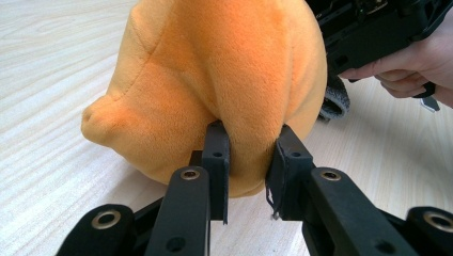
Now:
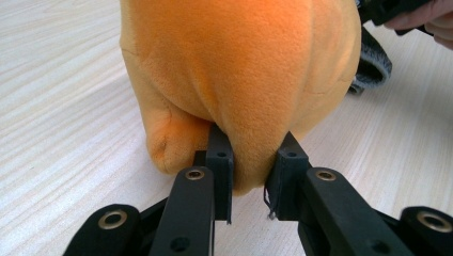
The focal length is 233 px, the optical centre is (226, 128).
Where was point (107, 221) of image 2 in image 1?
on the gripper
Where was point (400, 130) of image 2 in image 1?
[368, 165]
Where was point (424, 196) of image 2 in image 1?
hidden
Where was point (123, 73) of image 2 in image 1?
hidden
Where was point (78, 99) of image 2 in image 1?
[40, 143]
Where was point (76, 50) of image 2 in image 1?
[39, 84]
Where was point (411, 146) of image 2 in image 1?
[379, 181]
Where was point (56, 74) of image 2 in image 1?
[13, 112]
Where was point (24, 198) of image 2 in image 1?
out of view
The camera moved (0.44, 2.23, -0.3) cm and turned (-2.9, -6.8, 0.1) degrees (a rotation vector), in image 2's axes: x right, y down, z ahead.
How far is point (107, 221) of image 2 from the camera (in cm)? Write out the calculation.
Match in image 1: it moves with the camera, so can't triangulate
Depth by eye ≈ 5.8 cm
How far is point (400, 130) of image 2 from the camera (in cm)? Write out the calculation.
Match in image 1: (368, 165)
Lens distortion: small
Corrected for the turn = (368, 165) rotated by (2.9, 6.8, -0.1) degrees = (408, 155)
Parallax in y = 155 - 130 = 25 px
Pixels from centre = 155 - 128 = 27 px
Depth = (focal length * move down - pixels from centre * move ahead) / parallax = (233 * 2.23 - 27 * (-0.3)) / 25 = (519.59 - (-8.1)) / 25 = 527.69 / 25 = 21.1 cm
